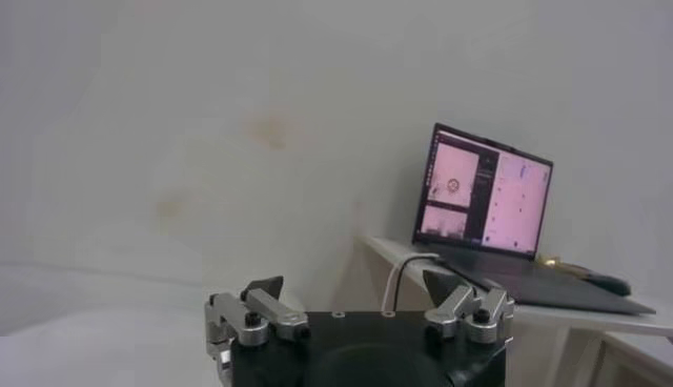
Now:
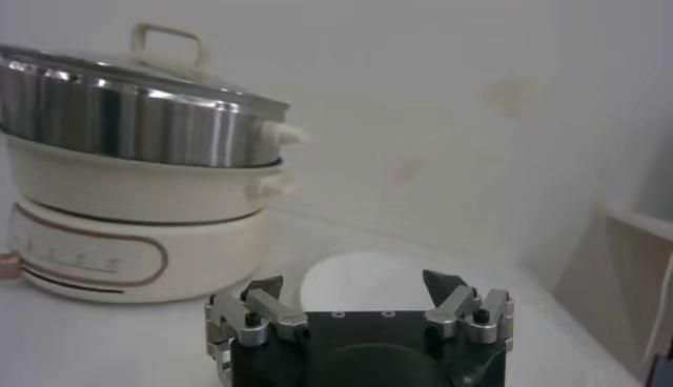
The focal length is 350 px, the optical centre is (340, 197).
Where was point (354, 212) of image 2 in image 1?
[106, 257]
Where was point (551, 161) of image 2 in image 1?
[314, 195]
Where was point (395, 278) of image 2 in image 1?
[120, 341]
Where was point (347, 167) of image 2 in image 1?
[92, 205]
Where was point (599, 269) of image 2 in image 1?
[361, 291]
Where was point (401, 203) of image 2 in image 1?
[164, 243]
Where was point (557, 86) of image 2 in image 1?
[315, 127]
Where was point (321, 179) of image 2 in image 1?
[55, 219]
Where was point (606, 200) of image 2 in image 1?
[362, 229]
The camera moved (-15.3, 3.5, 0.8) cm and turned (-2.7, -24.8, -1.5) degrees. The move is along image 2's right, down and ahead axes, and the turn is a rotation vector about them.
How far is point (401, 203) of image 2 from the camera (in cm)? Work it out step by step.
Match in image 1: (164, 243)
Lens distortion: small
Without the rotation = (164, 243) rotated by (2.7, 24.8, 1.5) degrees = (328, 220)
Shift in x = 328 - 401 = -73 px
Pixels from centre = 328 - 340 = -12 px
Depth = (focal length · move right - pixels from centre · move ahead) / shift = (350 · (-15.3) - (-12) · 0.8) / (-73) = (-5355 - (-9.6)) / (-73) = -5345.4 / (-73) = 73.2 cm
